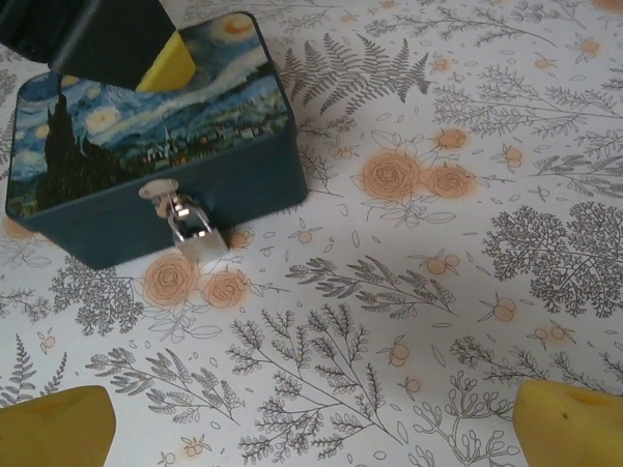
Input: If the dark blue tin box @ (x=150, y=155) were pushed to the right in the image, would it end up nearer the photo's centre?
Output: Yes.
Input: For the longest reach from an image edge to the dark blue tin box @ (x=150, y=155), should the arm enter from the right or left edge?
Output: Right.
